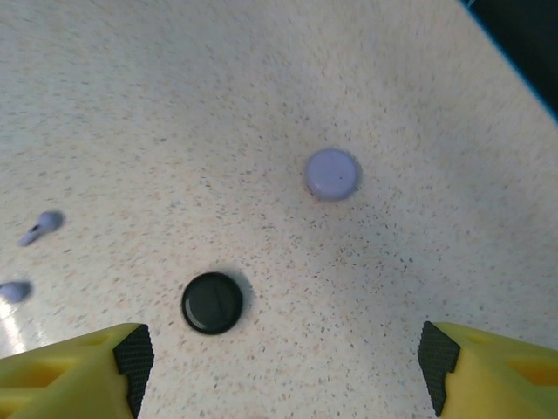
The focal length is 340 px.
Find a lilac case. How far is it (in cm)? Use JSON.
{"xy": [331, 173], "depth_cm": 32.2}
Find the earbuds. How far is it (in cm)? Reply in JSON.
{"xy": [42, 225], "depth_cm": 27.3}
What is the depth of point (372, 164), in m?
0.341
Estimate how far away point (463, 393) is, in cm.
7.3
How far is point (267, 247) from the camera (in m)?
0.302
